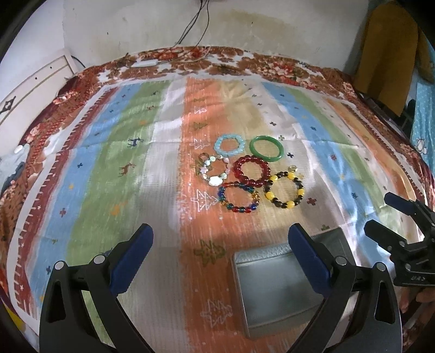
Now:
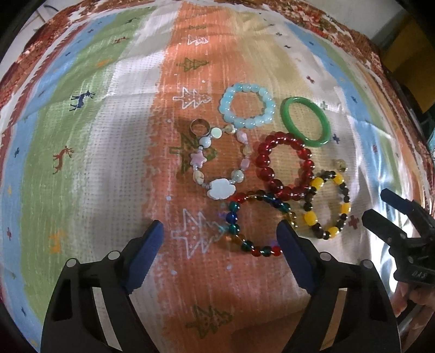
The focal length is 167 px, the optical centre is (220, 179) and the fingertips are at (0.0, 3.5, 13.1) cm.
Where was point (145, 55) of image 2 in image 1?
[170, 120]
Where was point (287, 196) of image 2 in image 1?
[252, 184]
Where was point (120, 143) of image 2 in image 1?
[163, 163]
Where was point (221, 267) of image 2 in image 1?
[216, 217]
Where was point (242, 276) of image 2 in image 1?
[229, 223]
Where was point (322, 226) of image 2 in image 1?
[279, 200]
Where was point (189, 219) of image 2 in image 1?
[199, 194]
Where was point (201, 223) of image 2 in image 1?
[205, 196]
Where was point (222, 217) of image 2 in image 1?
[217, 194]
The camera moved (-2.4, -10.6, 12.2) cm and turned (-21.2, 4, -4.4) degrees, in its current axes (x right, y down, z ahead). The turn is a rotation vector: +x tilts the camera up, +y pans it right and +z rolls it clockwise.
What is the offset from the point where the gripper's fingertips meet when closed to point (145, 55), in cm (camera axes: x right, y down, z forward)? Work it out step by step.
Match in image 1: (170, 120)
Lens distortion: too large to triangulate
Estimated depth ≈ 16.8 cm
Right of the camera ≈ -10.6 cm
Down from the camera ≈ -17.3 cm
Offset = (right, down, depth) - fingertips = (-10.6, -17.3, 16.8) - (0.0, 3.5, 13.1) = (-10.6, -20.8, 3.7) cm
Would closing now pinch that exact spot? no
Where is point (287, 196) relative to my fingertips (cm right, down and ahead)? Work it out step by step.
Match in image 1: (252, 184)
Lens distortion: small
With the camera's turn undone = (252, 184) rotated by (21.2, -4, 4.4) degrees = (243, 122)
Disparity in y = 122 - 196 = -74 px
Pixels from centre = 122 - 179 = -57 px
Depth = (focal length * move down - pixels from centre * move ahead) / disparity = (167 * (-10.6) - (-57) * 12.2) / (-74) = (-1770.2 - (-695.4)) / (-74) = -1074.8 / (-74) = 14.5 cm
Right of the camera ≈ 6.2 cm
Down from the camera ≈ 1.6 cm
Offset = (right, down, depth) - fingertips = (6.2, 1.6, 14.5) - (0.0, 3.5, 13.1) = (6.2, -1.9, 1.4) cm
Would closing now pinch that exact spot? no
